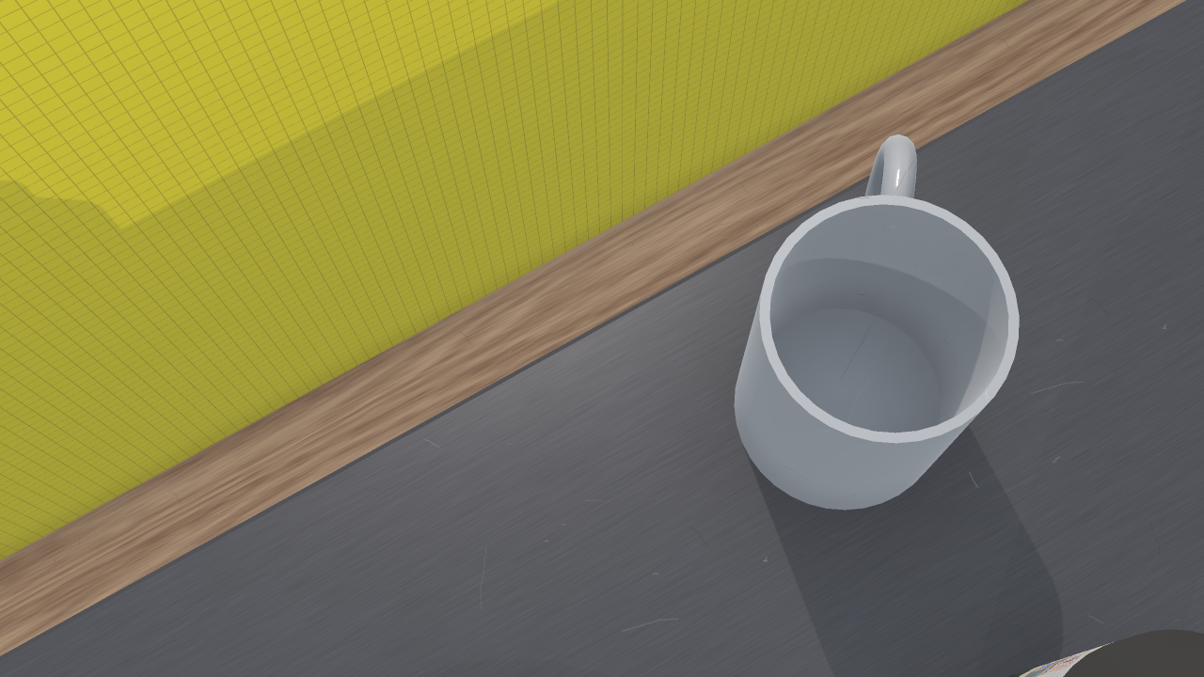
[request] If I drew a straight line from the mug at (873, 343) to the surface at (959, 265), how long would it be?
1. 8.4 centimeters 2. 1.0 centimeters 3. 2.0 centimeters 4. 4.2 centimeters
[reply] 1
[request] If I drew a straight line from the surface at (576, 526) to the surface at (547, 525), how long would it be? Measure in centimetres.
[reply] 1.0 centimeters
[request] If I drew a straight line from the surface at (943, 64) to the surface at (1112, 170), how long would it be?
1. 88.2 centimeters 2. 317.6 centimeters 3. 167.3 centimeters
[reply] 1
[request] If I drew a straight line from the surface at (190, 51) to the surface at (604, 187), how long would it be?
1. 54.1 centimeters 2. 118.0 centimeters
[reply] 1
[request] How far away does the surface at (576, 526) sit from the point where this was shot?
1. 110.5 centimeters 2. 56.3 centimeters
[reply] 2
[request] Need to know the nearer one: the mug at (873, 343) or the surface at (190, 51).
1. the mug at (873, 343) 2. the surface at (190, 51)
[reply] 1
[request] Please tell me the depth of the surface at (1112, 170) as seen from the camera.
1. 59.7 centimeters 2. 27.4 centimeters
[reply] 1
